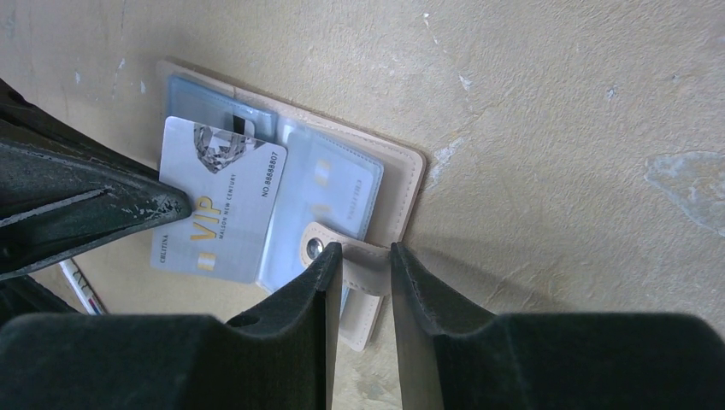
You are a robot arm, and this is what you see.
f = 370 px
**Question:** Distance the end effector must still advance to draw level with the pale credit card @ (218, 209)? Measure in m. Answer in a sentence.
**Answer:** Along where the gripper points, the separation between its tips and the pale credit card @ (218, 209) is 0.034 m.

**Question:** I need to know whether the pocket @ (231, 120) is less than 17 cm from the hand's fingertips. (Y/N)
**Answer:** Y

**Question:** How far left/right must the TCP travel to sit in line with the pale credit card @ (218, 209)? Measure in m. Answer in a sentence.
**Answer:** For the fingers to line up with the pale credit card @ (218, 209), the hand should shift 0.074 m to the left.

